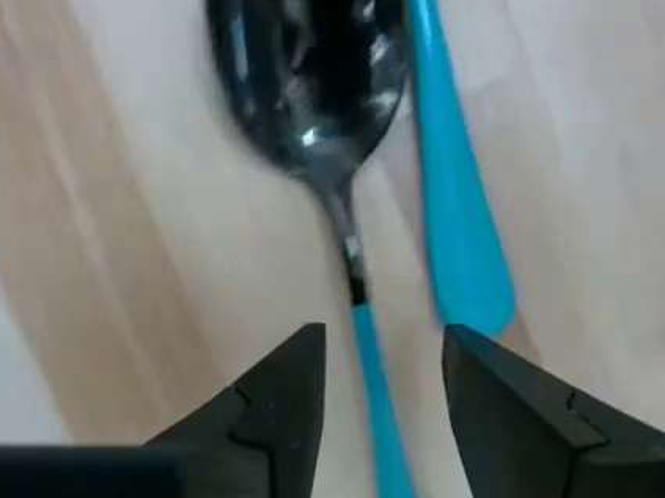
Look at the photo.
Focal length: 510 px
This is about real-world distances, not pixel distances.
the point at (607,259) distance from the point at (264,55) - 3.9 inches
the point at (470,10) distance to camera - 4.9 inches
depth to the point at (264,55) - 4.3 inches
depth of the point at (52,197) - 4.4 inches
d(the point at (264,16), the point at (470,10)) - 2.0 inches
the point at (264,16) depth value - 4.2 inches
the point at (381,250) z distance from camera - 4.8 inches
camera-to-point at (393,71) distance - 4.5 inches
